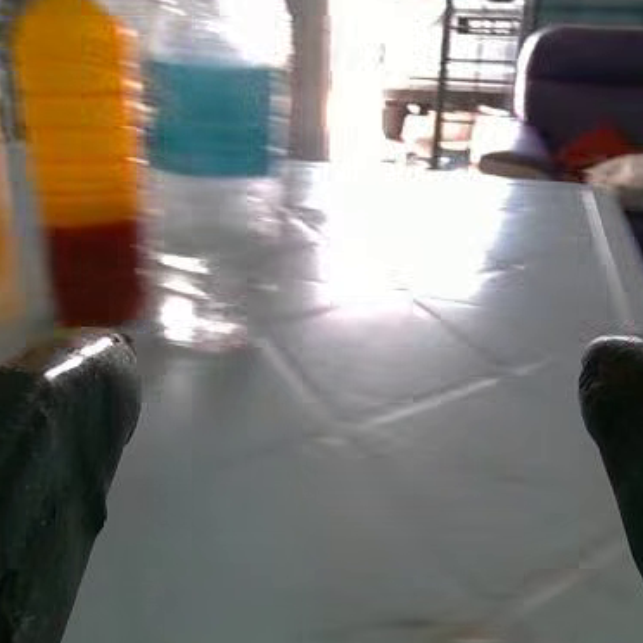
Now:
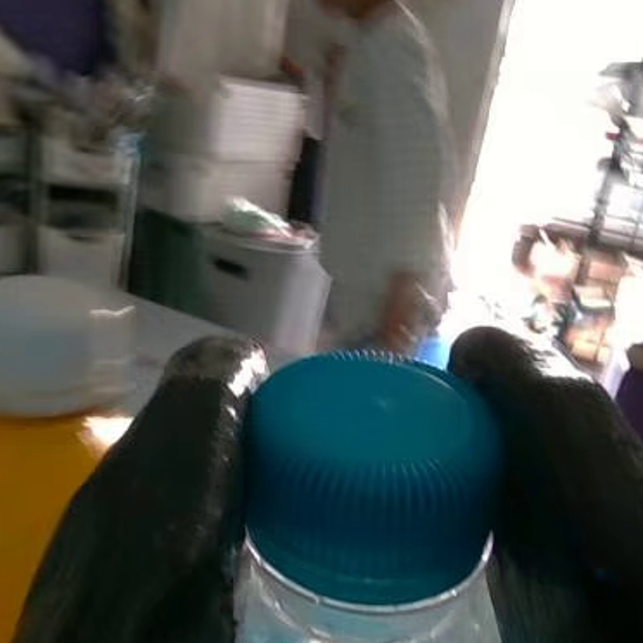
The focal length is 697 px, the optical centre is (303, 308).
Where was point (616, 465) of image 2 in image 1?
on the gripper
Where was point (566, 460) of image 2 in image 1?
on the gripper
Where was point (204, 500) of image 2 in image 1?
on the gripper
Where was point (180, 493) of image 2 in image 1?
on the gripper
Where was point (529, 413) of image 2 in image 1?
on the gripper
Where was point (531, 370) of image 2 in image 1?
on the gripper
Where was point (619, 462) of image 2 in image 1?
on the gripper
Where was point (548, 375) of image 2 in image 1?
on the gripper
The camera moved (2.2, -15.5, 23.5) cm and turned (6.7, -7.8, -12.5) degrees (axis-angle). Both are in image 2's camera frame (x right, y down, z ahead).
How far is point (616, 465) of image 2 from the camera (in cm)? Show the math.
Same point in image 1: it moves with the camera, so can't triangulate
Depth: about 6.4 cm
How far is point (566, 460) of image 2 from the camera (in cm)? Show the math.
Same point in image 1: it moves with the camera, so can't triangulate
Depth: about 6.6 cm
